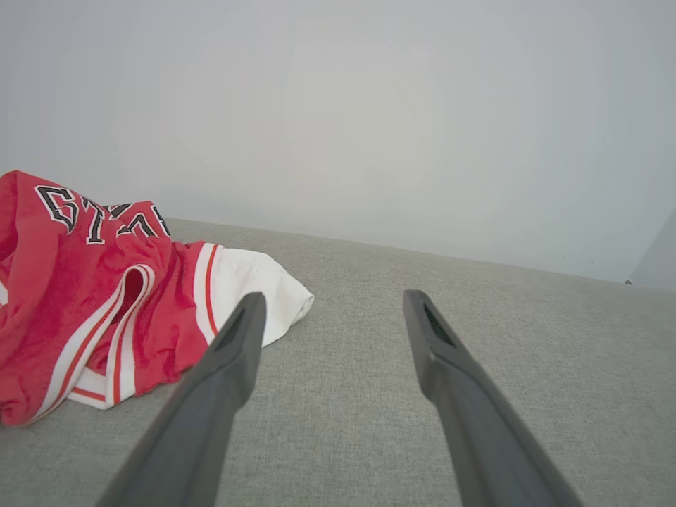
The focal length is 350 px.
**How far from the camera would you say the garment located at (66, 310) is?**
About 0.219 meters

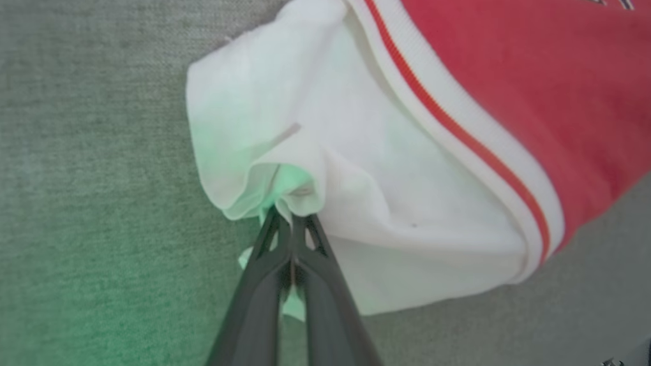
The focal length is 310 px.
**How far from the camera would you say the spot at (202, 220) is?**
About 0.092 meters

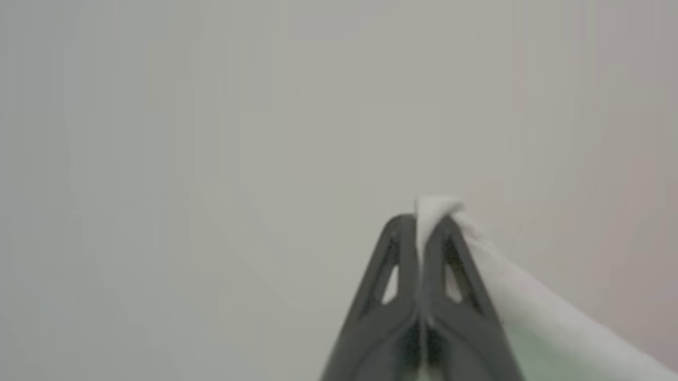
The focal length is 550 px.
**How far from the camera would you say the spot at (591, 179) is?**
About 0.358 meters

